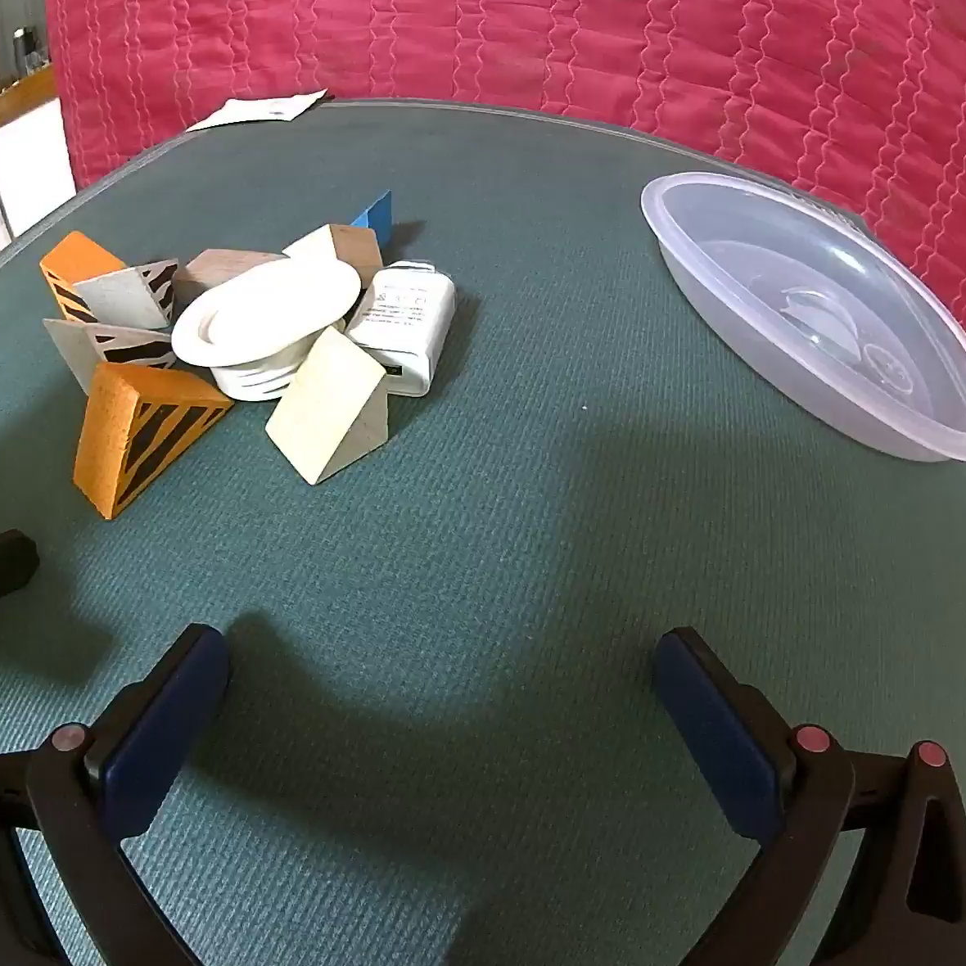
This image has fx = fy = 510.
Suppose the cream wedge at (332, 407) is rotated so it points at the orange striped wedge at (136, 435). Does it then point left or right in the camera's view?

left

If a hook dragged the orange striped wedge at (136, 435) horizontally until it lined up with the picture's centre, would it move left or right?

right

